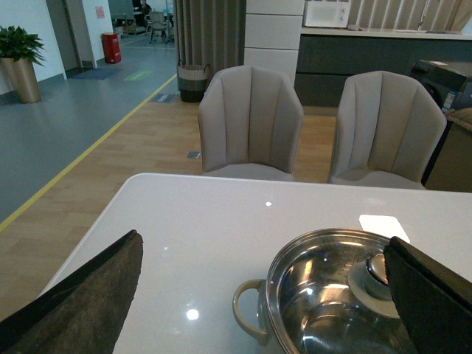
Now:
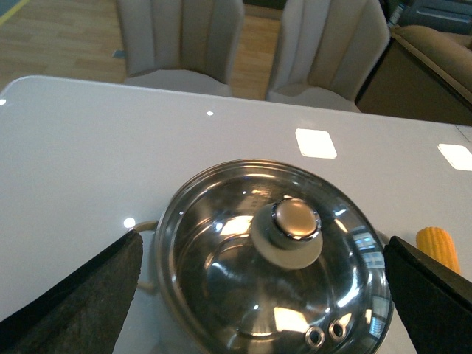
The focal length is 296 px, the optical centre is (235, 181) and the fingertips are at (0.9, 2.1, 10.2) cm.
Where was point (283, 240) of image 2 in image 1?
[381, 290]
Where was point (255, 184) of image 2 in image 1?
[342, 252]
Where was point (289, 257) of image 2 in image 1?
[388, 306]
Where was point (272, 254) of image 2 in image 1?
[372, 304]
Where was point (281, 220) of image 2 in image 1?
[376, 272]
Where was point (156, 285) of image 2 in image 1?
[269, 333]
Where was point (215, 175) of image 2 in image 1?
[307, 243]
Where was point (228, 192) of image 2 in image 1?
[319, 259]
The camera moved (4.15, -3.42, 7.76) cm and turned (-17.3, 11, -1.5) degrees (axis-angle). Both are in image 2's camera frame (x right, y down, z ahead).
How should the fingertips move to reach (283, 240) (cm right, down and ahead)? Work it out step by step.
In image 1: (381, 290)
Lens distortion: small
Corrected for the turn = (381, 290) rotated by (17.3, -11, 1.5) degrees = (308, 195)
Parallax in y = 195 − 240 = -45 px
Pixels from centre = 195 − 181 = 14 px
Depth = (focal length × move down − pixels from centre × move ahead) ÷ parallax = (296 × (-3.42) − 14 × 7.76) ÷ (-45) = (-1012.32 − 108.64) ÷ (-45) = -1120.96 ÷ (-45) = 24.9 cm
Right of the camera = (x − centre x) × depth ÷ focal length = (283 − 235) × 24.9 ÷ 296 = 4.0 cm
Down from the camera = (y − centre y) × depth ÷ focal length = (240 − 181) × 24.9 ÷ 296 = 5.0 cm
From the fingertips = (right, down, depth) − fingertips = (4.0, 5.0, 24.9) − (0.9, 2.1, 10.2) = (3.1, 2.9, 14.7) cm
Between the fingers? no
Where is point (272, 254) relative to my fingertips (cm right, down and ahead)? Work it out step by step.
In image 1: (372, 304)
Lens distortion: small
Corrected for the turn = (372, 304) rotated by (17.3, -11, 1.5) degrees = (299, 206)
Parallax in y = 206 − 254 = -48 px
Pixels from centre = 206 − 181 = 25 px
Depth = (focal length × move down − pixels from centre × move ahead) ÷ parallax = (296 × (-3.42) − 25 × 7.76) ÷ (-48) = (-1012.32 − 194) ÷ (-48) = -1206.32 ÷ (-48) = 25.1 cm
Right of the camera = (x − centre x) × depth ÷ focal length = (272 − 235) × 25.1 ÷ 296 = 3.1 cm
Down from the camera = (y − centre y) × depth ÷ focal length = (254 − 181) × 25.1 ÷ 296 = 6.2 cm
From the fingertips = (right, down, depth) − fingertips = (3.1, 6.2, 25.1) − (0.9, 2.1, 10.2) = (2.2, 4.1, 14.9) cm
Between the fingers? no
